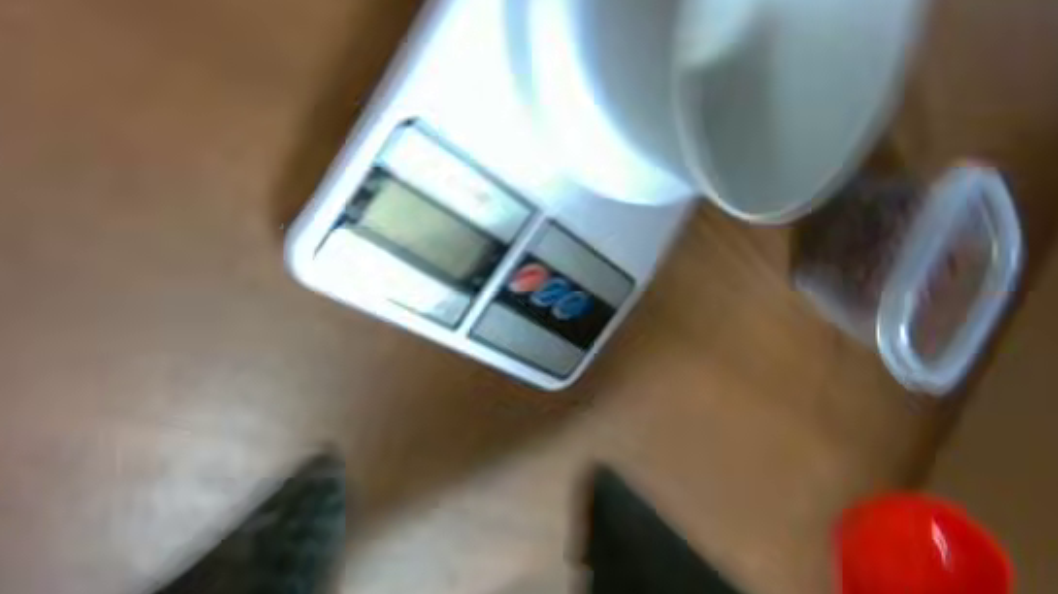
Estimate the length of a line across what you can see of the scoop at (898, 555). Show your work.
Physical size ≈ 6.1 cm
Opposite edges: (835, 555), (1006, 555)
Size in the image = 1006 - 835 = 171 px
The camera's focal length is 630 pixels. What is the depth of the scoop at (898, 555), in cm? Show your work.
Depth = focal length * physical size / size in the image = 630 * 6.1 / 171 = 22.5 cm
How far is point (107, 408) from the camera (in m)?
0.192
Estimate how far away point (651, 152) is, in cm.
20.5
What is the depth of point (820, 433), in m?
0.516
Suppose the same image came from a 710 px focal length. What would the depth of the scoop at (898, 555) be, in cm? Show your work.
Depth = focal length * physical size / size in the image = 710 * 6.1 / 171 = 25.3 cm
